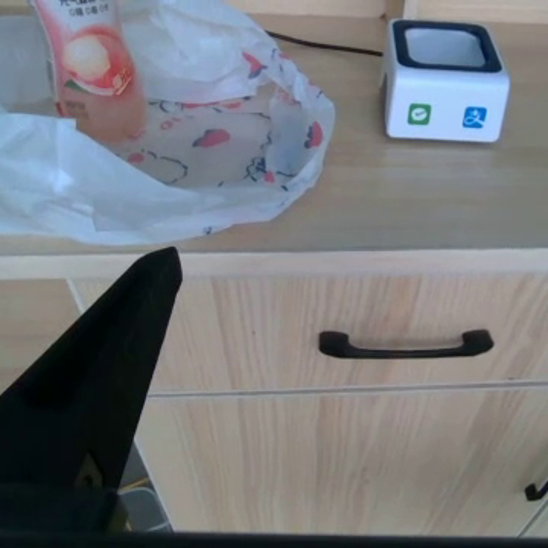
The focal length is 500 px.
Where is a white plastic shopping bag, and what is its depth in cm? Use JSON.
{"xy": [221, 165], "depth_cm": 38.3}
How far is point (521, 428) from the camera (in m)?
0.492
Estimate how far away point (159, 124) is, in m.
0.432
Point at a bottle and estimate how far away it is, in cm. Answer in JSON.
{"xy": [99, 93], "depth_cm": 38.3}
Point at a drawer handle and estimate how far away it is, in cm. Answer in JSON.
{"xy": [335, 341], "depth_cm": 37.0}
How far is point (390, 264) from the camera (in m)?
0.329
